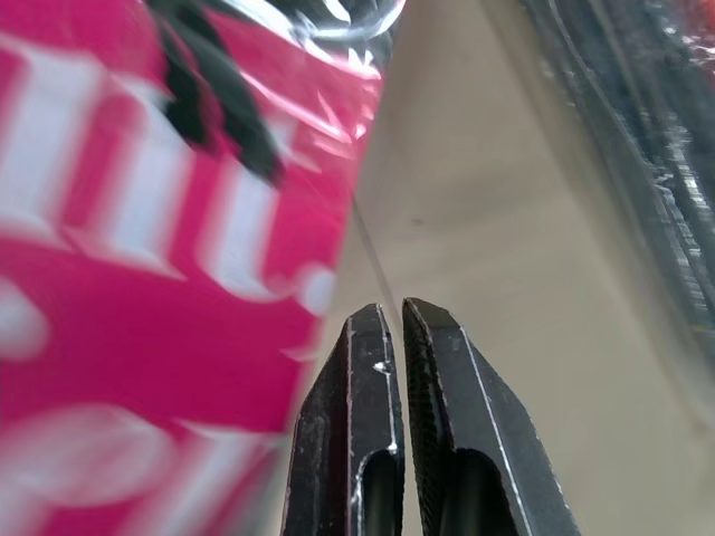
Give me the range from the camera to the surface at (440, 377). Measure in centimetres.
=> 6.6
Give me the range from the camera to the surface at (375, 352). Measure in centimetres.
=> 6.9
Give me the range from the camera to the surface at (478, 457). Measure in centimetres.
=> 6.0
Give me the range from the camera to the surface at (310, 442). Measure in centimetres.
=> 6.0
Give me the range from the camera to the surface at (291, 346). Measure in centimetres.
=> 9.3
